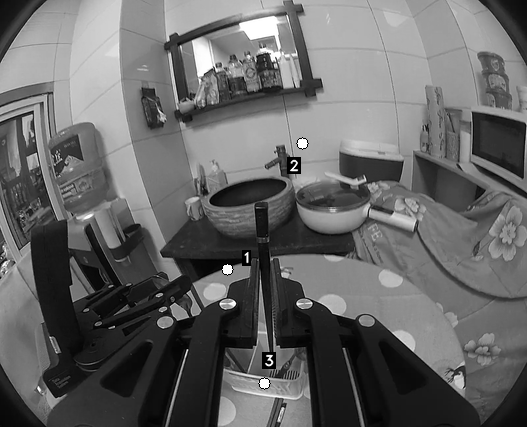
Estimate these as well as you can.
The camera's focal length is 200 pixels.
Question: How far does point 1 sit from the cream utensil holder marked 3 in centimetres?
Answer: about 45.2 centimetres

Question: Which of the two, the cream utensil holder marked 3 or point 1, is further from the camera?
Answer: point 1

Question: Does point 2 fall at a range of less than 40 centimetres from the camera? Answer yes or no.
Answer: no

